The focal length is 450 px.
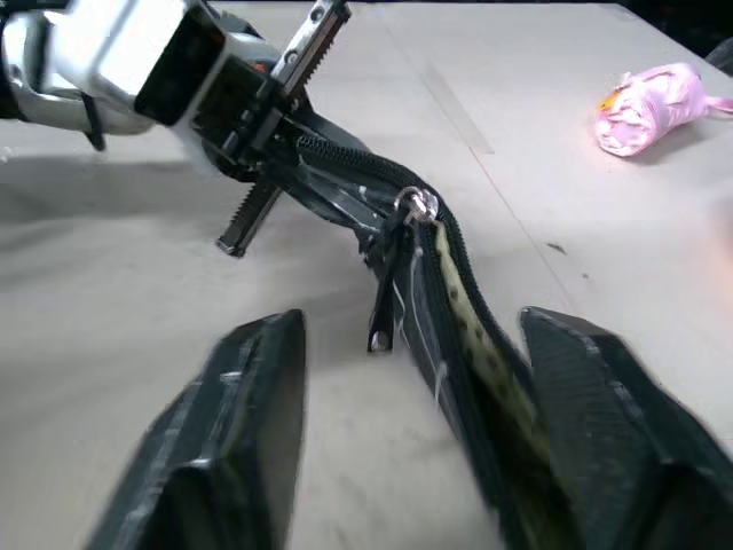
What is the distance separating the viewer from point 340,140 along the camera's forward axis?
18.3 cm

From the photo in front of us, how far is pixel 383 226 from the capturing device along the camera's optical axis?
0.15 meters

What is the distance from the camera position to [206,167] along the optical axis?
199mm

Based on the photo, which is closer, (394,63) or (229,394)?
(229,394)

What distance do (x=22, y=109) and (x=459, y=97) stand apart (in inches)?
13.82

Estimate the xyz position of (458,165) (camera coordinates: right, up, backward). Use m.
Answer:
(0.079, 0.090, -0.365)

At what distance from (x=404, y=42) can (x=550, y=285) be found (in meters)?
0.36

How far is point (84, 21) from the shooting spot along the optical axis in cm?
14.0

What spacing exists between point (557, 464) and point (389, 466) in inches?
5.58

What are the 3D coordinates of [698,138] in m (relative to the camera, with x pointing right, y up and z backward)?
(0.319, 0.132, -0.423)

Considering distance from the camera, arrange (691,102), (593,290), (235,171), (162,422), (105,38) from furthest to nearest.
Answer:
1. (691,102)
2. (593,290)
3. (235,171)
4. (105,38)
5. (162,422)

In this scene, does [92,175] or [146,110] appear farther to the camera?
[92,175]

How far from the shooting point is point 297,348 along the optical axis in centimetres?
8.8

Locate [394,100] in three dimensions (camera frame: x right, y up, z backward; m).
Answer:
(0.031, 0.166, -0.424)

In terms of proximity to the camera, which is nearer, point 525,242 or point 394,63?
point 525,242

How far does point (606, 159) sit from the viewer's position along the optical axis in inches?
15.34

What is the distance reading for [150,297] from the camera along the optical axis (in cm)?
25.9

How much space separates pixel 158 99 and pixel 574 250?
27.2 centimetres

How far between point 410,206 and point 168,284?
0.18 meters

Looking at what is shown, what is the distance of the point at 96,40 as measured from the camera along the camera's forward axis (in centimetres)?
14.0

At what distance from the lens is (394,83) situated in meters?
0.45

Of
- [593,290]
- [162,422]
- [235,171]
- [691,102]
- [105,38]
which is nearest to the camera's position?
[162,422]

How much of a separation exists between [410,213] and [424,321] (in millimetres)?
34
